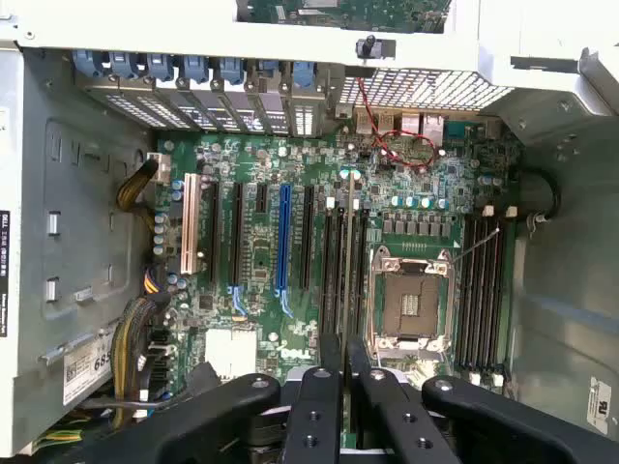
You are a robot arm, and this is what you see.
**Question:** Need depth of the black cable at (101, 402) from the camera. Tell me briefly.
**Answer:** Its depth is about 25.7 cm.

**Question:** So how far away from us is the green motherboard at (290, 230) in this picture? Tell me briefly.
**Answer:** Around 33.4 cm.

